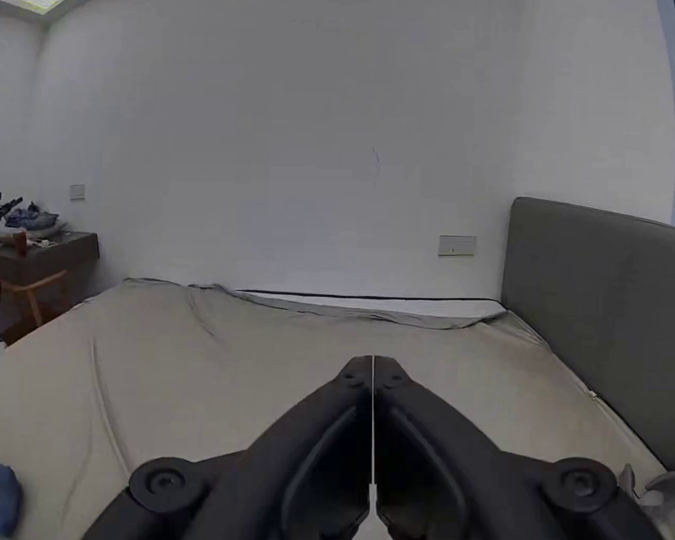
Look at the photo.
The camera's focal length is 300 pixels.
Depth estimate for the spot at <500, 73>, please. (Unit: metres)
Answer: That's 0.991 m.
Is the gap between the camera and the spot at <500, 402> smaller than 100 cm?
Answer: Yes.
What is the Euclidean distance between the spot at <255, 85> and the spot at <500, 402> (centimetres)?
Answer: Roughly 150.1 cm in a straight line.
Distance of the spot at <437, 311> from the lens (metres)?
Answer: Its depth is about 1.231 m.
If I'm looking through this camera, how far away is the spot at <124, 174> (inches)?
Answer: About 52.3 in from the camera.
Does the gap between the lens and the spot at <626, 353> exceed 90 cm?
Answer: No.
